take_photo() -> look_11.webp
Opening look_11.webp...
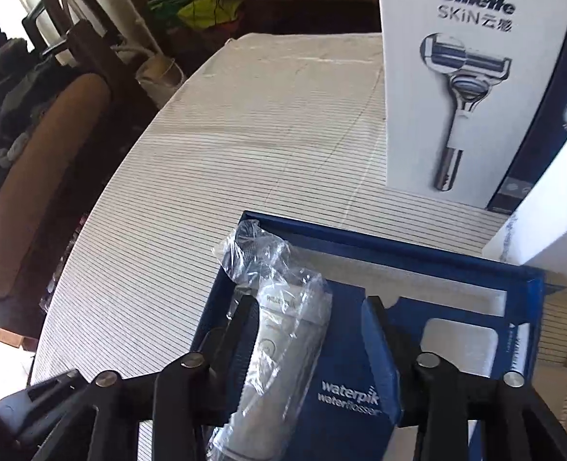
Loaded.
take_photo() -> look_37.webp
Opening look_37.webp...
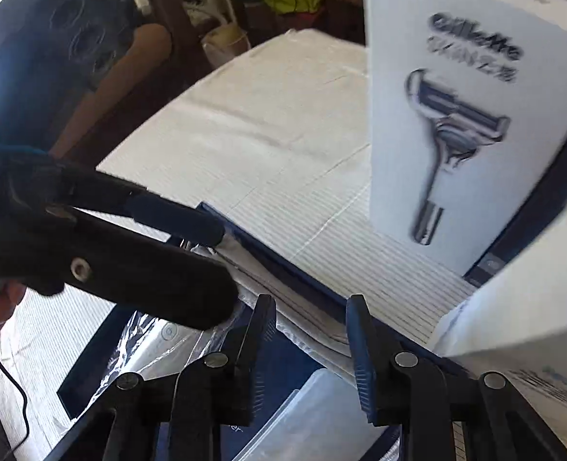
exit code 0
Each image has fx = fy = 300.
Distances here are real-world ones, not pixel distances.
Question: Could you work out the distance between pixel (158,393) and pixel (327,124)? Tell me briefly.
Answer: Around 32.4 centimetres, point to point.

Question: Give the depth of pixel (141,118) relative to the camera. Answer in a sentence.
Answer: Pixel (141,118) sits about 89.2 centimetres away.

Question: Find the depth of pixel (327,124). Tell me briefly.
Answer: 33.2 centimetres.

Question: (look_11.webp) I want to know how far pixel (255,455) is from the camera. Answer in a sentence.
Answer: Pixel (255,455) sits about 13.3 centimetres away.

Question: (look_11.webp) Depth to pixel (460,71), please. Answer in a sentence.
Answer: Pixel (460,71) sits about 12.6 centimetres away.

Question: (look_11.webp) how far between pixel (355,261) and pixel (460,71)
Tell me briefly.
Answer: 12.7 centimetres

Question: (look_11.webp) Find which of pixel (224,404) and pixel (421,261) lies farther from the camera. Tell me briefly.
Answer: Farther: pixel (421,261)

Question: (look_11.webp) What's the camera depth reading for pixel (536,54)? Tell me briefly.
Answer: Depth: 9.1 centimetres.

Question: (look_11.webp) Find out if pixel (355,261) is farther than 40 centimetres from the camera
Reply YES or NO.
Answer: NO

